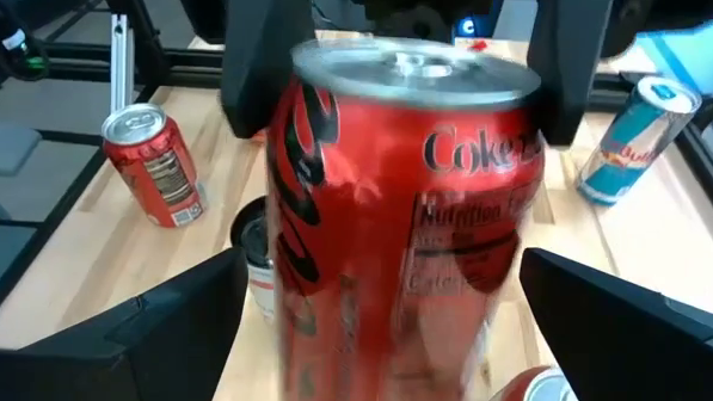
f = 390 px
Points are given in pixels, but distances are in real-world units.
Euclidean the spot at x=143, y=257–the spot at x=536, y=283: 40.2 centimetres
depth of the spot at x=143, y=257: 39.9 centimetres
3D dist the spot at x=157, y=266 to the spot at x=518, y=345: 35.4 centimetres
